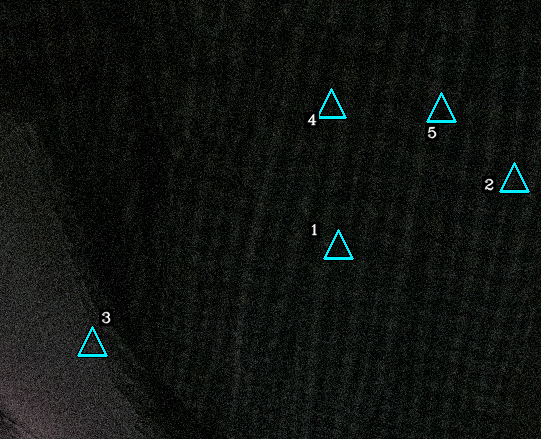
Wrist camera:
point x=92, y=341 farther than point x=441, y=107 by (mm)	257
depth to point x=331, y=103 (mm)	173
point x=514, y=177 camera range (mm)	171
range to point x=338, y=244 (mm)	204
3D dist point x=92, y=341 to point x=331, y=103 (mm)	344
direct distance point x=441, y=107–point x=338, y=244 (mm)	71
